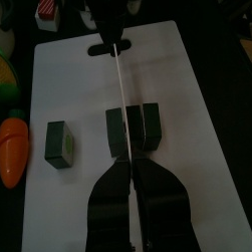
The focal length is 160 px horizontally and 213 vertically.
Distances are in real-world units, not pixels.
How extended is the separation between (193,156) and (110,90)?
127mm

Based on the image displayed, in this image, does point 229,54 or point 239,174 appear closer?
point 239,174

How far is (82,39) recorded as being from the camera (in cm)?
25.6

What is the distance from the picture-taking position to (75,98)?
22.1cm

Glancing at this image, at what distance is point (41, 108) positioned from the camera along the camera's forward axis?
216 mm

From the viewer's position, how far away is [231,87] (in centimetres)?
22.2

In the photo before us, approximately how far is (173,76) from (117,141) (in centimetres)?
12.1

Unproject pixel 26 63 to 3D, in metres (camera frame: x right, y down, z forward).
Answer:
(-0.154, -0.072, 0.243)

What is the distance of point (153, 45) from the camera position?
0.249 meters

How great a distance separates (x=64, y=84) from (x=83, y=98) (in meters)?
0.034

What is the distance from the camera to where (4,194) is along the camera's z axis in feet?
0.593

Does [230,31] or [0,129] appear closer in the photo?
[0,129]

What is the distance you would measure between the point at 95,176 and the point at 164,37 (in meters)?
0.193

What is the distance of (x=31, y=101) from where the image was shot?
8.65 inches

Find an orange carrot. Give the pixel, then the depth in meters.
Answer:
(9, 155), 0.170 meters

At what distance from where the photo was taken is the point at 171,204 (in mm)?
72

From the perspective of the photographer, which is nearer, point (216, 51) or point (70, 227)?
point (70, 227)

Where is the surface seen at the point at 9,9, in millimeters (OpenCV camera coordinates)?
(-170, -128, 231)
